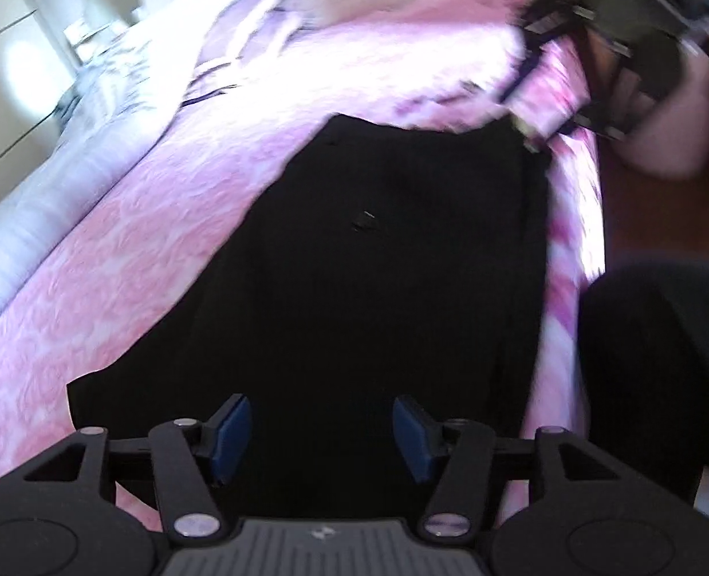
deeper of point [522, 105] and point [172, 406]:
point [522, 105]
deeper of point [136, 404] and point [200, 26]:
point [200, 26]
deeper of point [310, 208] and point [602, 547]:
point [310, 208]
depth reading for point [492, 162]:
298 millimetres
